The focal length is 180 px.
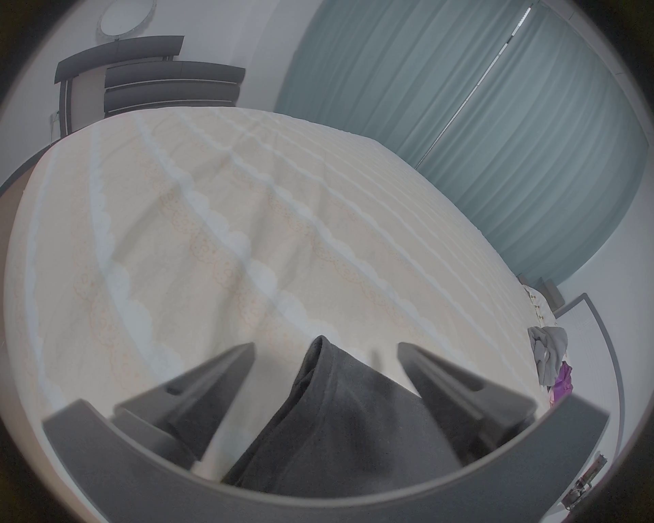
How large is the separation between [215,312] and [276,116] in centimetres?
53.3

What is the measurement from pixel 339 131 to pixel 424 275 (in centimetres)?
69.0

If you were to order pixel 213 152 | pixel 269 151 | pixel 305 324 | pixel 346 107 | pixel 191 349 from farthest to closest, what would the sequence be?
pixel 346 107
pixel 269 151
pixel 213 152
pixel 305 324
pixel 191 349

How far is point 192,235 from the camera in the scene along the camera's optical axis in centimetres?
10.3

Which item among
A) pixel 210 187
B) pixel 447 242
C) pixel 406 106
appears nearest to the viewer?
pixel 210 187

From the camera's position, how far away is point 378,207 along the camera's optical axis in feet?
0.853

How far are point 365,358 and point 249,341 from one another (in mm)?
75

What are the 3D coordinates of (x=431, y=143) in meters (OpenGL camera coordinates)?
(0.791, 0.896, -1.060)

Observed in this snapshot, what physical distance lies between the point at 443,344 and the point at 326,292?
0.133 m

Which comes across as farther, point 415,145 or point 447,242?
point 415,145

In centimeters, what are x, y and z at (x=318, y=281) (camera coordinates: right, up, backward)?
(-0.6, -1.5, -12.9)

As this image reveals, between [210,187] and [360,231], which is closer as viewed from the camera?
[210,187]

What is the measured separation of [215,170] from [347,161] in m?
0.283

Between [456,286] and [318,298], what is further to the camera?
[456,286]

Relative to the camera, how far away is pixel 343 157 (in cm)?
35.9

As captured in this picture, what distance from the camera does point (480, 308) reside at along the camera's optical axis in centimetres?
23.5

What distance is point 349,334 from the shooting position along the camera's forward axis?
0.114 m

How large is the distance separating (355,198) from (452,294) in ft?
0.628

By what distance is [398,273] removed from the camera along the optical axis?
18.0 cm

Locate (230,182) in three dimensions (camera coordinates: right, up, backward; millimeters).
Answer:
(-93, 77, -150)

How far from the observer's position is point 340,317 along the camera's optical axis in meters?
0.119

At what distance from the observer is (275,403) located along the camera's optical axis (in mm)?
72

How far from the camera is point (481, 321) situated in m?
0.212
